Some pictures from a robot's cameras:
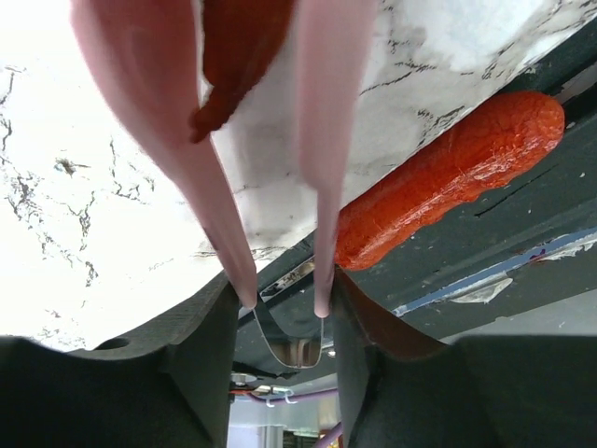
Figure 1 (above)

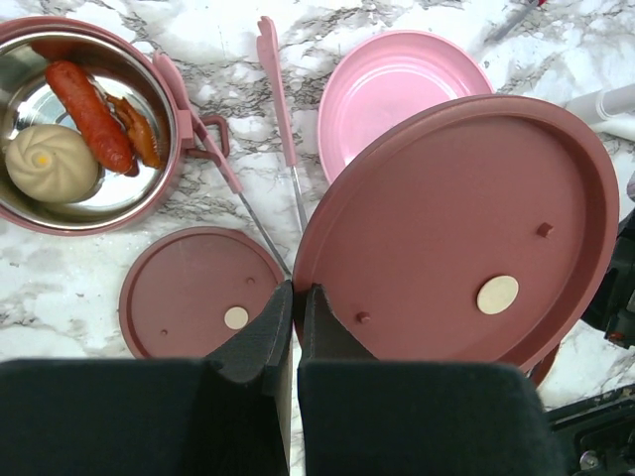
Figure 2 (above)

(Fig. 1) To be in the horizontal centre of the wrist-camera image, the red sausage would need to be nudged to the left.
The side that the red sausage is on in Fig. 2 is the left.
